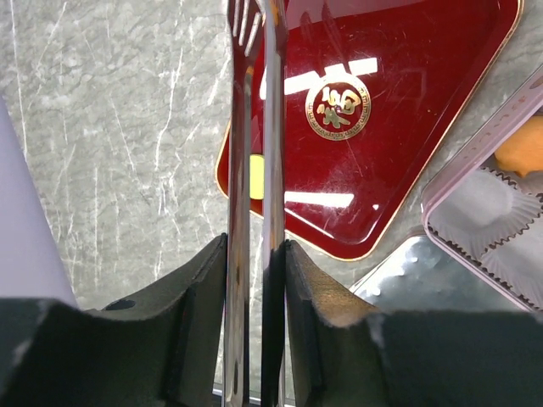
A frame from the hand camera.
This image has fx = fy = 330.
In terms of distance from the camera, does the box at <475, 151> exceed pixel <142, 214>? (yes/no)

No.

